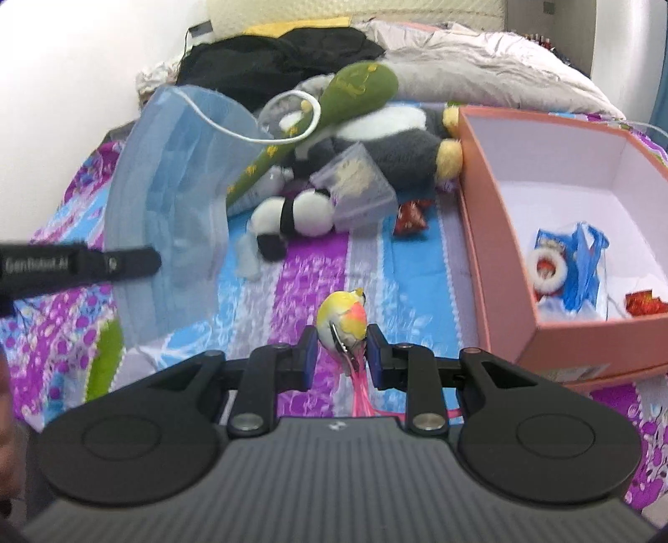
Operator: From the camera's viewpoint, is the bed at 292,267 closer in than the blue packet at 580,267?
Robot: No.
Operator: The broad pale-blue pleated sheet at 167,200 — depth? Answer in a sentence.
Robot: The camera is 0.162 meters from the broad pale-blue pleated sheet at 167,200.
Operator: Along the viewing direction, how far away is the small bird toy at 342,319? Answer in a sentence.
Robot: The small bird toy at 342,319 sits about 0.135 meters away.
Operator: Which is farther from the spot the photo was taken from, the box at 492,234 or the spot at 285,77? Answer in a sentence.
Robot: The spot at 285,77 is further.
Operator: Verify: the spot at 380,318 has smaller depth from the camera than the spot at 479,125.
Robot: Yes.
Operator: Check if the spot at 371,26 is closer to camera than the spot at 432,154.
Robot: No.
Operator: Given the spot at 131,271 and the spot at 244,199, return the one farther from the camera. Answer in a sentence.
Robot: The spot at 244,199 is further.
